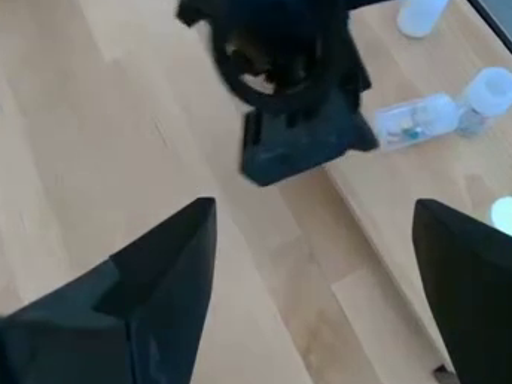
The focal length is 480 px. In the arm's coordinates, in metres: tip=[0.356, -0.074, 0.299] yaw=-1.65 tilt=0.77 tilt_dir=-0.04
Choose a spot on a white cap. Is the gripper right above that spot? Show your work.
White cap: pixel (511, 216)
Where the gripper would land: (290, 315)
Gap right in the picture ≈ 0.142 m
Gap up in the picture ≈ 0.051 m
Picture right, in the arm's axes = (cos(yaw), sin(yaw)) = (cos(-1.65), sin(-1.65)) = (-0.079, -0.997)
Picture up, in the arm's axes = (-sin(yaw), cos(yaw)) = (0.997, -0.079)
Move = gap right × picture right + gap up × picture up = 0.142 × (-0.079, -0.997) + 0.051 × (0.997, -0.079) = (0.040, -0.146) m
Target = tip + move = (0.356, -0.074) + (0.040, -0.146) = (0.396, -0.220) m
Distance to move = √(0.040² + (-0.146)²) = 0.151 m
Lined up (within 0.02 m)? 0.151 ≥ 0.02, so no
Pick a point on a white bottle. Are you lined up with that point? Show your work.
White bottle: pixel (424, 3)
Where the gripper would land: (290, 315)
Gap right in the picture ≈ 0.114 m
Gap up in the picture ≈ 0.233 m
Picture right, in the arm's axes = (cos(yaw), sin(yaw)) = (cos(-1.65), sin(-1.65)) = (-0.079, -0.997)
Picture up, in the arm's axes = (-sin(yaw), cos(yaw)) = (0.997, -0.079)
Move = gap right × picture right + gap up × picture up = 0.114 × (-0.079, -0.997) + 0.233 × (0.997, -0.079) = (0.223, -0.132) m
Target = tip + move = (0.356, -0.074) + (0.223, -0.132) = (0.579, -0.206) m
Distance to move = √(0.223² + (-0.132)²) = 0.259 m
Lined up (within 0.02 m)? 0.259 ≥ 0.02, so no
